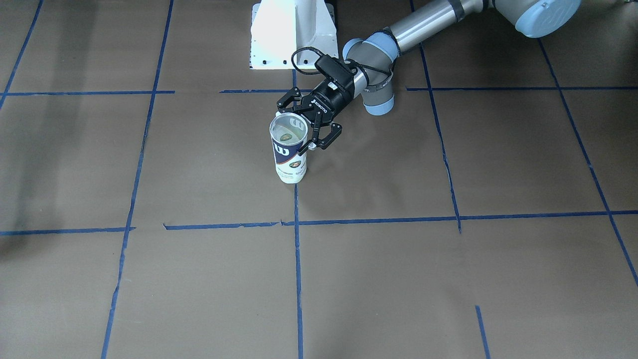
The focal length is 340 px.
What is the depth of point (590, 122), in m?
1.004
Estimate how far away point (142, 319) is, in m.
0.731
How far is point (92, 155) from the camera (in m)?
0.882
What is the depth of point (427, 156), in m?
0.927
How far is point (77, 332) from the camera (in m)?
0.720
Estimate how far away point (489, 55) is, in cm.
108.0
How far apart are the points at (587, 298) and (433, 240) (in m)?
0.365
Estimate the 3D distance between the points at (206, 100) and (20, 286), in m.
0.606
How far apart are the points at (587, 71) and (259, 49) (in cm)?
102.1
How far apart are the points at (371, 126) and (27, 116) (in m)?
0.928
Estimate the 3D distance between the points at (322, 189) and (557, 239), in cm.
59.1
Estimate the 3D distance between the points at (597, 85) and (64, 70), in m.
1.588
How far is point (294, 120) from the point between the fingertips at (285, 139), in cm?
4.8
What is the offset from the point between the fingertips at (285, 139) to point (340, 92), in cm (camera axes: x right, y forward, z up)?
11.6, -0.6, 9.7
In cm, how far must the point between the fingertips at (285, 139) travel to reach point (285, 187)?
18.1
